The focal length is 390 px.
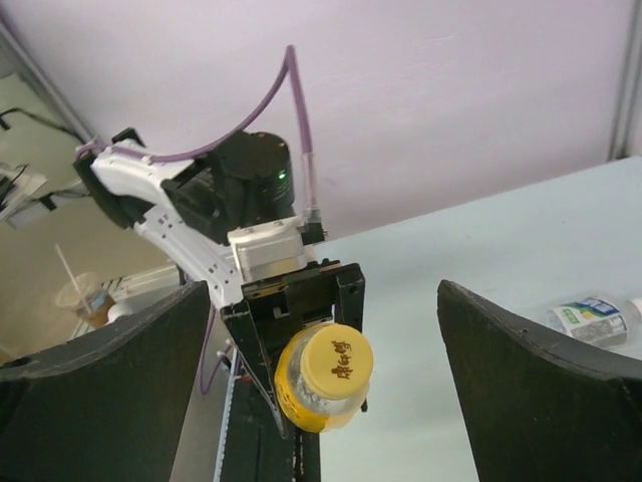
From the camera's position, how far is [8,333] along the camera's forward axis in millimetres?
1313

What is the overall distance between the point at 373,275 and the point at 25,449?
73.7cm

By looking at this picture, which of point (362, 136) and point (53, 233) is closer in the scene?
point (362, 136)

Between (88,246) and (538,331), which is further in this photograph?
(88,246)

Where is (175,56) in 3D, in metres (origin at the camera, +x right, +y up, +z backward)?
(-0.266, 0.330, -0.688)

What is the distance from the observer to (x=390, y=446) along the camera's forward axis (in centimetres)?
54.1

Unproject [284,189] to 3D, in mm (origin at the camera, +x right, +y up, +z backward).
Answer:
(-34, 44, -321)

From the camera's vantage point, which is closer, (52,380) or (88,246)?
(52,380)

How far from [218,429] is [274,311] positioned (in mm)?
431

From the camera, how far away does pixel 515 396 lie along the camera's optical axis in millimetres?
88

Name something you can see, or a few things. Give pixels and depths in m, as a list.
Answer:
- little yellow cap [339,368]: 0.170 m

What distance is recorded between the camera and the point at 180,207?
40.6 centimetres

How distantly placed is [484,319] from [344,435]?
1.785 feet

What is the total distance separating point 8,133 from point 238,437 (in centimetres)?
70.7

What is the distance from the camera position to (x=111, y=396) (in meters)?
0.083

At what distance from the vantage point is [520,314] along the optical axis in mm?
621

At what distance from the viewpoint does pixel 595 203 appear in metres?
0.734

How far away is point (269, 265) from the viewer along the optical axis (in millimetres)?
259
